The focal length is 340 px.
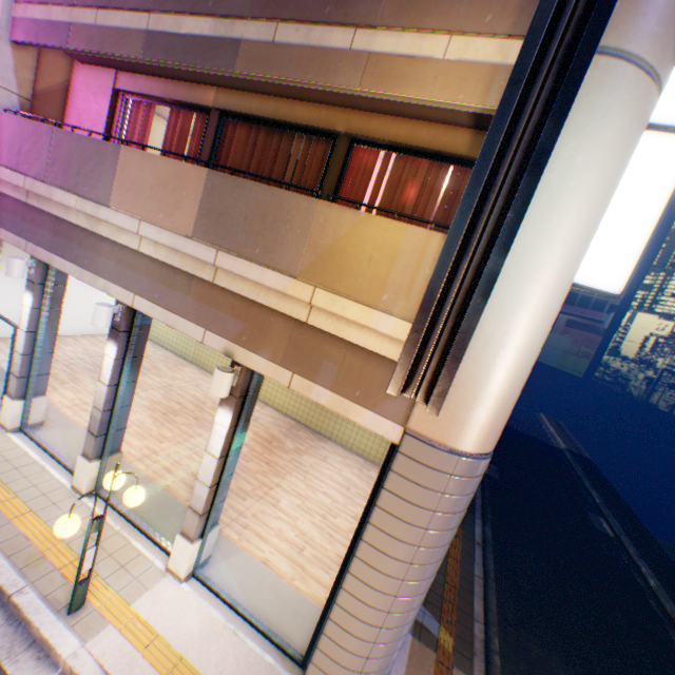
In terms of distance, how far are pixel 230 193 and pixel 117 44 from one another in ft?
11.9

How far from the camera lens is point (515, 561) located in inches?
396

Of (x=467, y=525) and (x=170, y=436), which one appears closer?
(x=170, y=436)

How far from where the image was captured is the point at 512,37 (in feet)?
11.6

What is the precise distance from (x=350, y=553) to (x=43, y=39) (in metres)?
10.7

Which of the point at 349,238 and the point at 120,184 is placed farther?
the point at 120,184

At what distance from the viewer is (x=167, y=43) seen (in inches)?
209

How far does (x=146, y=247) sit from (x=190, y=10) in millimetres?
3639

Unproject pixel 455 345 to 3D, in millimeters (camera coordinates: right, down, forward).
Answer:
(753, 51, 2162)

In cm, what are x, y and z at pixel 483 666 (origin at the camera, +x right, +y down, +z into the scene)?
(279, 629, 646)

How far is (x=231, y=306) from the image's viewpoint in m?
5.34

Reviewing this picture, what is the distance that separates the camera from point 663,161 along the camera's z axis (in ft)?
22.8

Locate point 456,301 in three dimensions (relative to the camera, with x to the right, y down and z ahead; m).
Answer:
(0.76, -0.23, 2.17)

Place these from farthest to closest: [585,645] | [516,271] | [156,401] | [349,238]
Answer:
[156,401] > [585,645] > [349,238] > [516,271]

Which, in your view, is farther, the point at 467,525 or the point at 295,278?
the point at 467,525

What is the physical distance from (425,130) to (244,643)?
8645 millimetres

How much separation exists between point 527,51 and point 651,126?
25.9 ft

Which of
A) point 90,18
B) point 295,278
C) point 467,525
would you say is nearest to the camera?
point 295,278

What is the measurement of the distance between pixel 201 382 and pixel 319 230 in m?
11.4

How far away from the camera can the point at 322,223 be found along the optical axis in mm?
4453

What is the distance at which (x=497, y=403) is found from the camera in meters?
4.12

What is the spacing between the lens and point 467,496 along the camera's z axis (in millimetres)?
4500

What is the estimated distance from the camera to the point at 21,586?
17.0 feet
